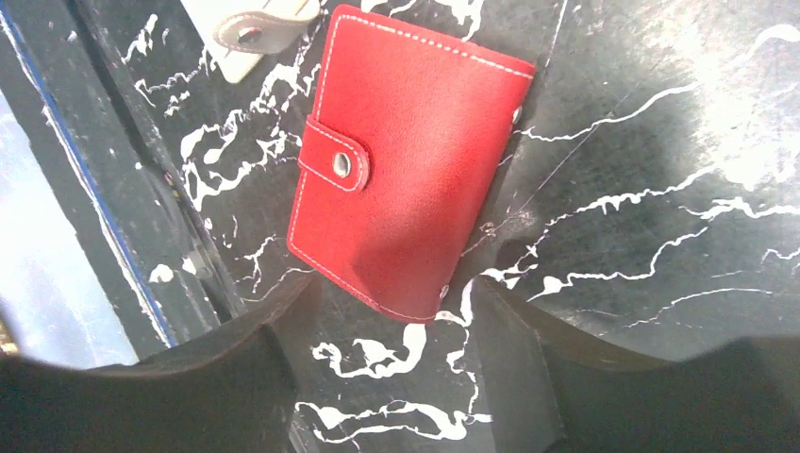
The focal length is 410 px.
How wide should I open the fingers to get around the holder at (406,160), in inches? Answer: 2.9in.
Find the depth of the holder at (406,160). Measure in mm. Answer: 146mm.
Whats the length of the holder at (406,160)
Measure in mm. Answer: 104mm.
